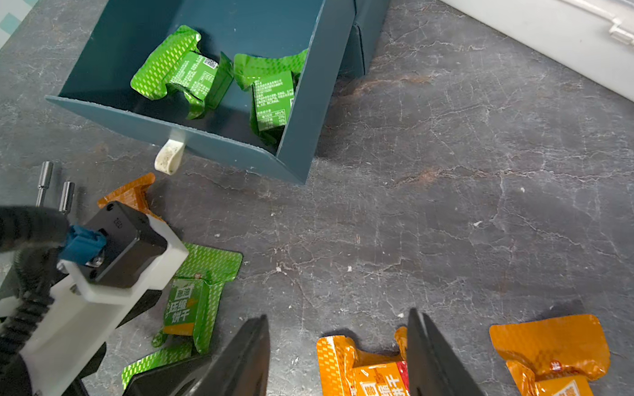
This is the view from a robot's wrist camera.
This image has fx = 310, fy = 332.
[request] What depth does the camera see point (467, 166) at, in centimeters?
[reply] Roughly 26.7 centimeters
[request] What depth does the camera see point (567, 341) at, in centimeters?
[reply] Roughly 20.8 centimeters
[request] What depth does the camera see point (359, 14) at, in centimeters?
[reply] Roughly 24.3 centimeters
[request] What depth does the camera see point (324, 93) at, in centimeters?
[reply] Roughly 21.5 centimeters
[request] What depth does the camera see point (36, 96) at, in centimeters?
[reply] Roughly 43.9 centimeters
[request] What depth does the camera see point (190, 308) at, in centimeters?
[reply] Roughly 28.1 centimeters
